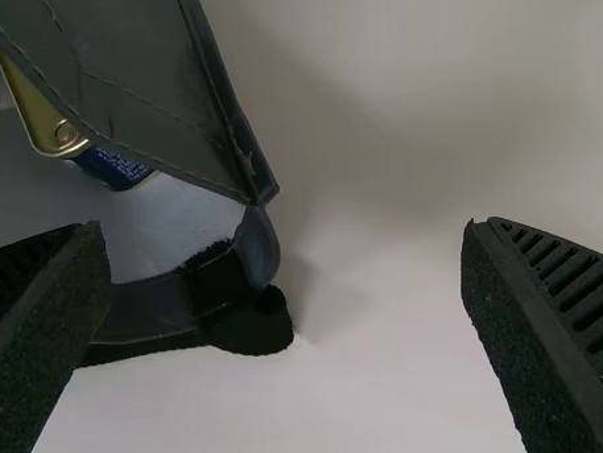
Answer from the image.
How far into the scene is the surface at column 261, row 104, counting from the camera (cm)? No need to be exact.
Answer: 27cm
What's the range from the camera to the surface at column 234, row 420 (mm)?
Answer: 232mm
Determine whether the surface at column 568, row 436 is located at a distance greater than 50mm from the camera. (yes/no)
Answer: yes
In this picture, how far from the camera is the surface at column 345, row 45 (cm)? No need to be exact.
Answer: 26cm
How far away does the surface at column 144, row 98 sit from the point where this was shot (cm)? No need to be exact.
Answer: 15cm
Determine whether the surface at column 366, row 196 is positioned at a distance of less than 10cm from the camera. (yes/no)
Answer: no
